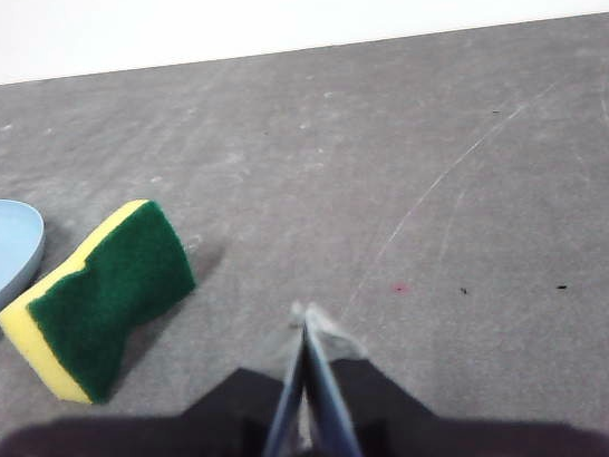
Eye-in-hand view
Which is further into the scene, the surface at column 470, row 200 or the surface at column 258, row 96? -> the surface at column 258, row 96
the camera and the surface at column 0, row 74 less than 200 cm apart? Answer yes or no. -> yes
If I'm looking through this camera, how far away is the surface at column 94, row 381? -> 26.1 cm
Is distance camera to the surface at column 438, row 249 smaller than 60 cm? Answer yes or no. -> yes
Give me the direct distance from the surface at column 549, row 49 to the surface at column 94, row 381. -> 58.6 cm
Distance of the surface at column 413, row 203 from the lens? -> 37.4 cm
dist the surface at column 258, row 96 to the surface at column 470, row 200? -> 33.1 cm
